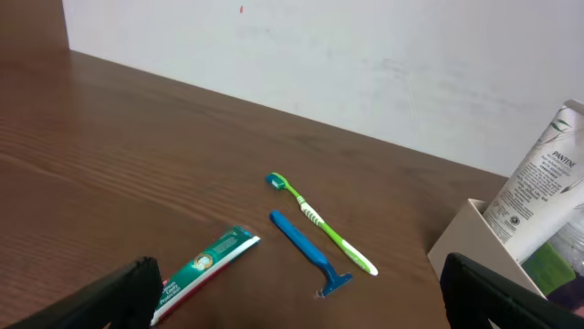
Please find the distance between the long blue handle at [313, 254] and the gripper's fingertips. Answer in cm.
21.2 cm
In this image, how far are the gripper's fingertips from the teal toothpaste tube at [238, 240]? Answer in cm.
21.1 cm
Relative to where the hand is now, is the white Pantene tube at [540, 195] left or right?
right
